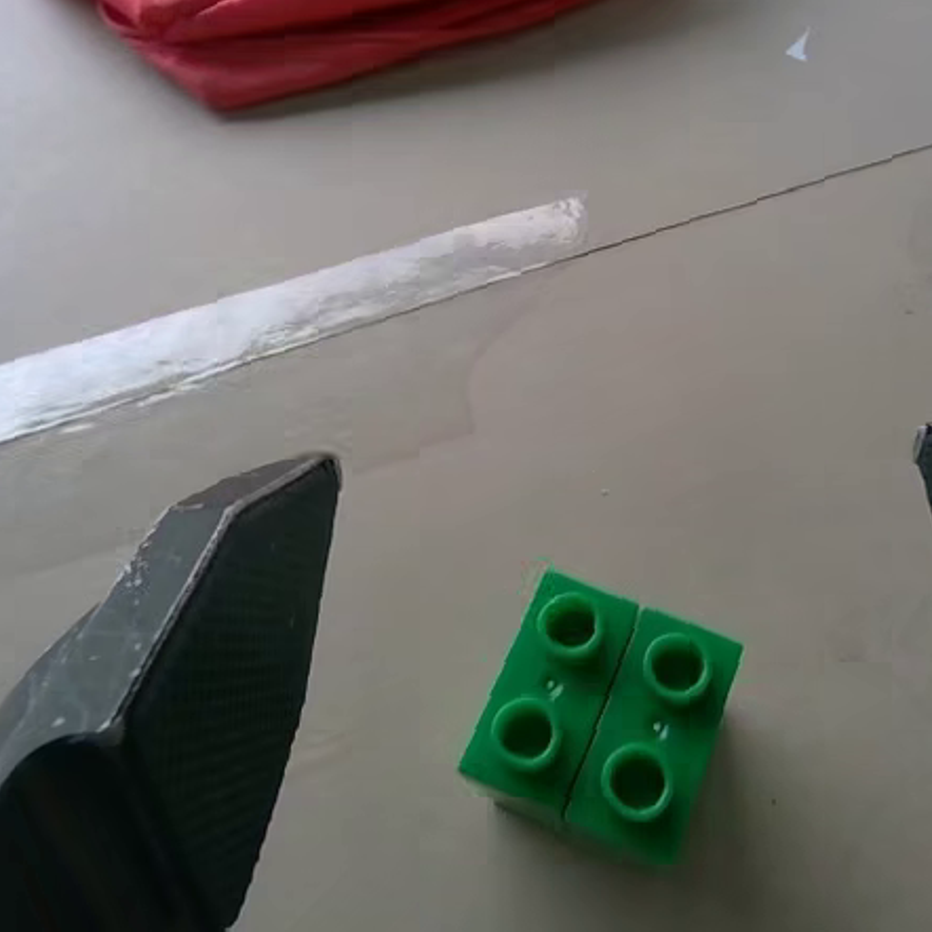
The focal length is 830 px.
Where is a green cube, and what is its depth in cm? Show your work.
Pixel: (547, 699)
Edge pixels: (498, 675), (598, 717)
Span in the image = √((598 - 498)² + (717 - 675)²) = 108 px
Actual span ≈ 1.6 cm
Depth = focal length × actual span / span in the image = 830 × 1.6 / 108 = 12.3 cm
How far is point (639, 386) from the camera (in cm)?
18.9
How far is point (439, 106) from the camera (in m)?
0.245
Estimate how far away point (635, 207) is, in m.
0.219
